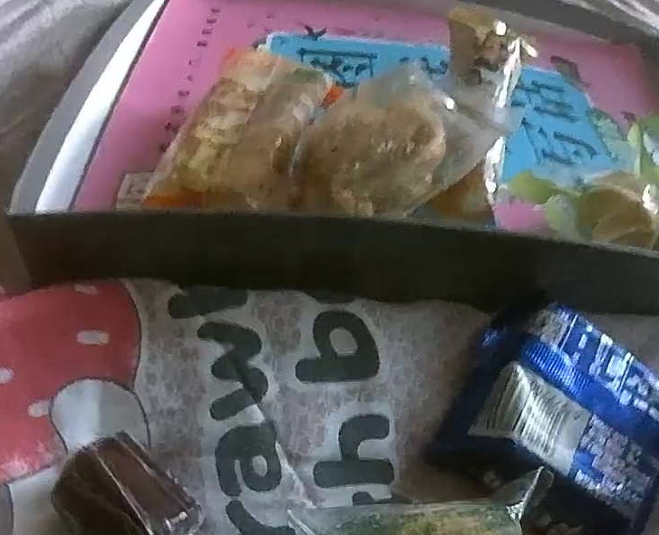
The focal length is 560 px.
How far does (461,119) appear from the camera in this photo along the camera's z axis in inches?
6.16

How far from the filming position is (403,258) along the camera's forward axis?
15.2 centimetres

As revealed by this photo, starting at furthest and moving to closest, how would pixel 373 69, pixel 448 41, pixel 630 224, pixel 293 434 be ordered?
pixel 448 41 > pixel 373 69 > pixel 630 224 > pixel 293 434

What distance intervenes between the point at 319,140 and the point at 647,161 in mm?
122

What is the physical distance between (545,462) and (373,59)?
0.21 m

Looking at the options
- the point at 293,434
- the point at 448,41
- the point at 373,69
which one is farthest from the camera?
the point at 448,41

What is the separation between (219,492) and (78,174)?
125 mm

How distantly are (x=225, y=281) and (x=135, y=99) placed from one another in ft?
0.38

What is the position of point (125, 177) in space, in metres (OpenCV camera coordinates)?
(-0.073, -0.035, 0.190)

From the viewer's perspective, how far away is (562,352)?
14.3cm

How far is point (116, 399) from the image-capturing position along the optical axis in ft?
0.44

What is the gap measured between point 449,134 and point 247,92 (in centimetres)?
7.3

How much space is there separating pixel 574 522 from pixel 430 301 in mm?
76

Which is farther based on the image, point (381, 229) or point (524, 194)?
point (524, 194)

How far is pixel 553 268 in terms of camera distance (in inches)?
6.15

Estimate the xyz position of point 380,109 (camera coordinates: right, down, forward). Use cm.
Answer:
(1.2, -4.6, 15.6)

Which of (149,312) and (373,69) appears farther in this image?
(373,69)

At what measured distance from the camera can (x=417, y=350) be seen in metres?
0.15

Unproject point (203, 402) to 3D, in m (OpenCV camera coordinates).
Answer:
(-0.032, 0.032, 0.137)

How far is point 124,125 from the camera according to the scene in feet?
0.69

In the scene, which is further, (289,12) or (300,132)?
(289,12)

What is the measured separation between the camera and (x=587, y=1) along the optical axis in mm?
450

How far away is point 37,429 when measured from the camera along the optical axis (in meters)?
0.13
